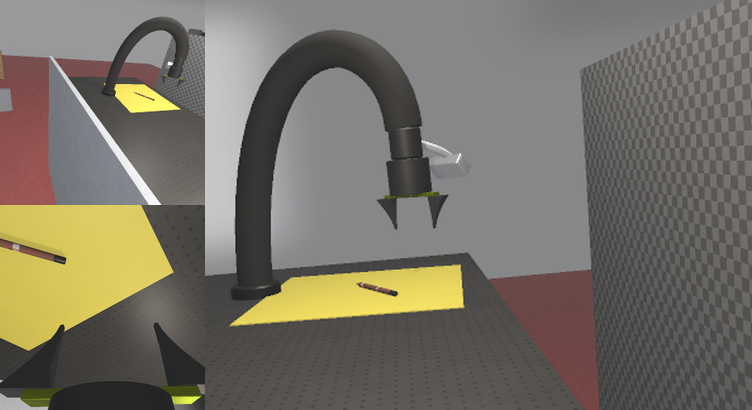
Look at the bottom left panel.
Camera-to-pen at (17, 247) range (metres)? No need to be exact. Tell me briefly.
Answer: Roughly 0.20 metres from the viewpoint.
Camera-to-pixel (88, 306) range (metres)? No need to be exact. Tell me briefly.
Answer: I'd estimate 0.28 metres.
From where this photo was taken, how far away is pixel (40, 333) (metres)? No need to be exact. Tell me briefly.
Answer: Close to 0.33 metres.
Are the camera and pixel (126, 242) less than 0.4 metres apart? Return a boolean.
Answer: True
hey which is further back, pixel (8, 399) or pixel (174, 271)
Tell me briefly.
Answer: Pixel (8, 399) lies farther out.
Under 0.51 metres from the camera, pixel (203, 291)? Return a boolean.
Answer: True
distance the pen at (17, 247) and pixel (8, 399)
(in metres) No need to be exact. Tell me briefly.
Answer: Just about 0.58 metres.
